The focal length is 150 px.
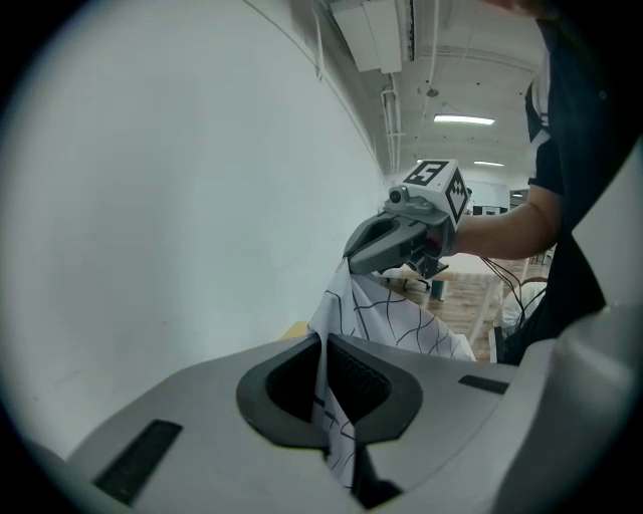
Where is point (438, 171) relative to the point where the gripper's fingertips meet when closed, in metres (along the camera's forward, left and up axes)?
(0.044, -0.145, 0.167)

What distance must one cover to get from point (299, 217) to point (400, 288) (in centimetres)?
193.5

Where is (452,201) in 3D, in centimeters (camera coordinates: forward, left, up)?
(14.8, -16.3, 7.0)

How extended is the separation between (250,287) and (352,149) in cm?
157.2

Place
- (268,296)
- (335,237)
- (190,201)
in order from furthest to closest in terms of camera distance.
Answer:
(335,237) > (268,296) > (190,201)

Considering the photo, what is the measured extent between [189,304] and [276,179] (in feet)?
1.438

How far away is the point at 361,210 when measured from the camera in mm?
1580

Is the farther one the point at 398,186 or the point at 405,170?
the point at 405,170

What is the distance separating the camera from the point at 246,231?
37.6cm

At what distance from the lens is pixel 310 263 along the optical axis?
2.200ft

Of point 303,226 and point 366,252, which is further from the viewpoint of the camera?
point 303,226

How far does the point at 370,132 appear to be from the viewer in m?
2.467

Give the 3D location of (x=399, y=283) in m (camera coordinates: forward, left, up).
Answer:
(2.090, -1.151, -0.395)

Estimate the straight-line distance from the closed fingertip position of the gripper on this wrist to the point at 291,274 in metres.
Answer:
0.457

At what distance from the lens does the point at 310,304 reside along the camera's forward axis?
0.676 metres

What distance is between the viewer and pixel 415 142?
3.989 meters

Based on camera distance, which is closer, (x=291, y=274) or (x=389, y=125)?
(x=291, y=274)

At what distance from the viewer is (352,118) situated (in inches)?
51.41

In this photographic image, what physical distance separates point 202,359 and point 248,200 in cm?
41.2

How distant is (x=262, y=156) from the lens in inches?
15.70

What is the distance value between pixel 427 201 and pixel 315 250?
0.572 metres

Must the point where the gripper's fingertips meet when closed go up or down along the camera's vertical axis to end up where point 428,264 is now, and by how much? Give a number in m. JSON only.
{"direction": "up", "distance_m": 0.042}

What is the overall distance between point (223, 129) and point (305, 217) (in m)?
0.429

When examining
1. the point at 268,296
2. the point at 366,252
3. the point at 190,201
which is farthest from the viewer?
the point at 268,296

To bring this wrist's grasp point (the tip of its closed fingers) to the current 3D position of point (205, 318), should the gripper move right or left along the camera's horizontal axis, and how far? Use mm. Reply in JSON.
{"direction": "left", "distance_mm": 263}

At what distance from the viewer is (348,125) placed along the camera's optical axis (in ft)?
4.025

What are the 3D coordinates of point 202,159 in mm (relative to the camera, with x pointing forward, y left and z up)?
(246, 262, 216)
